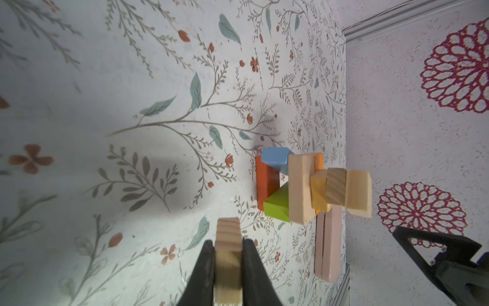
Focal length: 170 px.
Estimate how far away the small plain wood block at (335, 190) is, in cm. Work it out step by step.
Physical size ≈ 2.9 cm
Opposite edges: (335, 204), (336, 168)
Size in pixels = √((336 − 335)² + (204 − 168)²) = 36 px
Depth = focal length × physical size ÷ size in pixels = 170 × 2.9 ÷ 36 = 13.7 cm
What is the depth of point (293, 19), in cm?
27.3
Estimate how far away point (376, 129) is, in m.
0.549
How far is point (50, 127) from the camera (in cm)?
8.2
